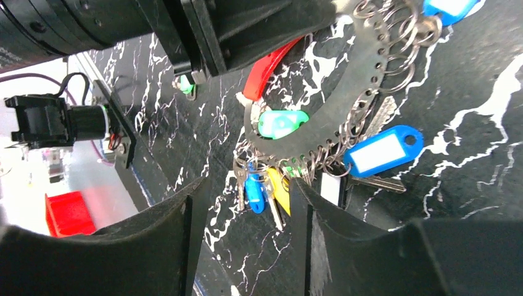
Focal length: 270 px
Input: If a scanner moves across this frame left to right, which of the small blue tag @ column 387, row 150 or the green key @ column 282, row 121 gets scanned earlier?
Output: The green key.
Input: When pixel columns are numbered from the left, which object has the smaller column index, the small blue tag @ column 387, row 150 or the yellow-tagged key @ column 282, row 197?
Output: The yellow-tagged key.
